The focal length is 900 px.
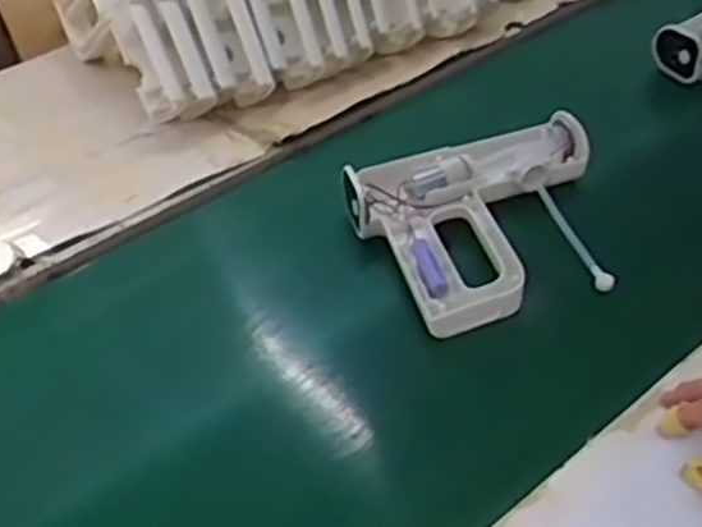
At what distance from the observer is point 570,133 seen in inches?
30.92

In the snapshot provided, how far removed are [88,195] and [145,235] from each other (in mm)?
94

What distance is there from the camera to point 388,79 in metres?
0.94

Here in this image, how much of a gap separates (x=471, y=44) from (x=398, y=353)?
0.41 m

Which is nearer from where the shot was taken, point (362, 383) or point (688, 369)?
point (688, 369)

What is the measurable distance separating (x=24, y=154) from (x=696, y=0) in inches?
31.20

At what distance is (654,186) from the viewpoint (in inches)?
31.76

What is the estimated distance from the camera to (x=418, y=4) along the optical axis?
99.0 cm

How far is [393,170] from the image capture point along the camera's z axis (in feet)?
2.50

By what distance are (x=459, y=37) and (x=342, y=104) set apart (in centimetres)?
18.0

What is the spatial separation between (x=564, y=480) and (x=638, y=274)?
0.731ft

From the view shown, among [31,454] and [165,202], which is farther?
[165,202]

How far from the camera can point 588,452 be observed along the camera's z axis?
0.56 meters

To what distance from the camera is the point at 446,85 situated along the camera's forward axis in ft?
3.13

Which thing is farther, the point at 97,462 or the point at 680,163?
the point at 680,163

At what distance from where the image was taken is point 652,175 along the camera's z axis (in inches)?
32.02

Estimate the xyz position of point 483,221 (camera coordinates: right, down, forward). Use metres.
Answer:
(0.109, -0.034, 0.734)

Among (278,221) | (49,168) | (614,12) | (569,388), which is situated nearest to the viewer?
(569,388)

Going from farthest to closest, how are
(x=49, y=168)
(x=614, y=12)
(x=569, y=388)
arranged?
(x=614, y=12) → (x=49, y=168) → (x=569, y=388)

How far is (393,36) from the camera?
971mm

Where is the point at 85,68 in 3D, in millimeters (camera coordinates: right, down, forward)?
(-299, -219, 1021)

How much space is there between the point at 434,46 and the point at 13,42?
1.660ft

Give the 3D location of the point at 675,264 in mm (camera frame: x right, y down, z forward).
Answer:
(268, 1, 733)
